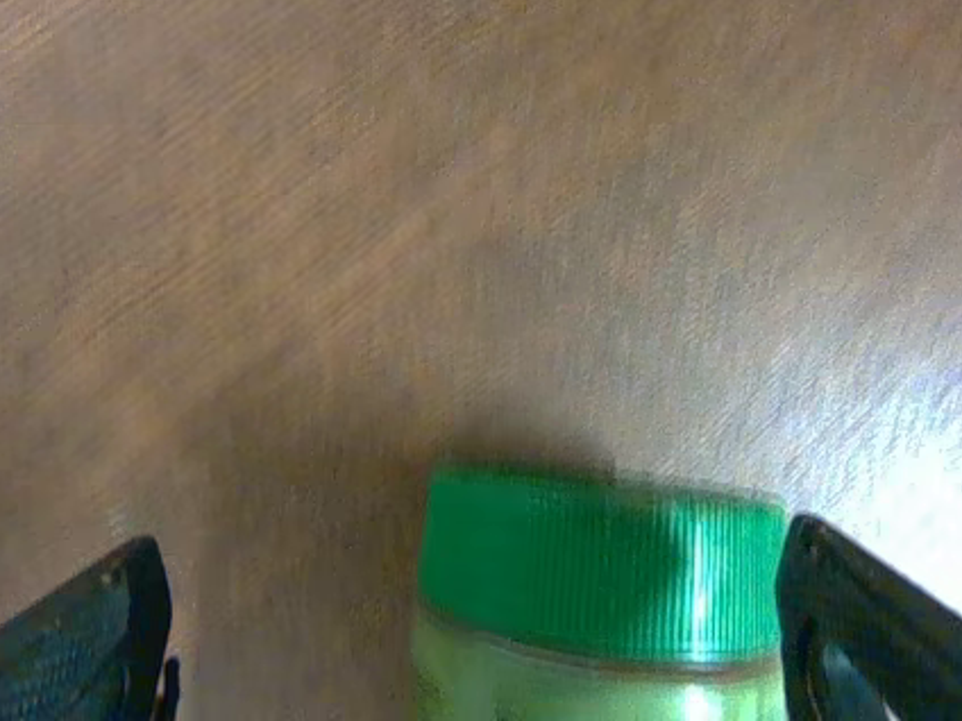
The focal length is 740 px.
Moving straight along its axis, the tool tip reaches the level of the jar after 2.0 cm.
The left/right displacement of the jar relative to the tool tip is 2.5 cm to the right.
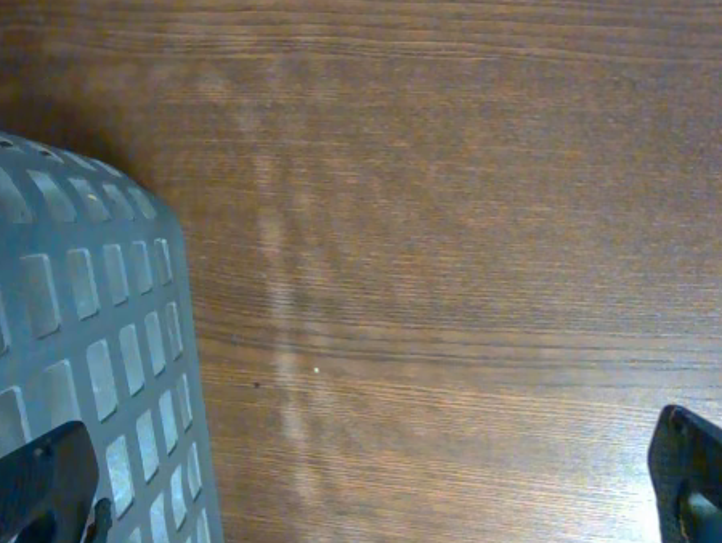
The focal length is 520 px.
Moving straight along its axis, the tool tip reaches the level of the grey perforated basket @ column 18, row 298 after 5.8 cm.
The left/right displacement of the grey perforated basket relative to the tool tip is 9.8 cm to the left.
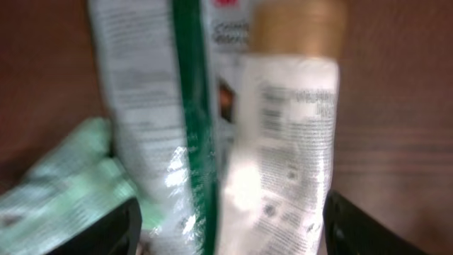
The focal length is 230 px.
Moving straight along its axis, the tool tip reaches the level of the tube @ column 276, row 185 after 4.7 cm.
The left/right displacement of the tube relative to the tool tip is 3.3 cm to the right.
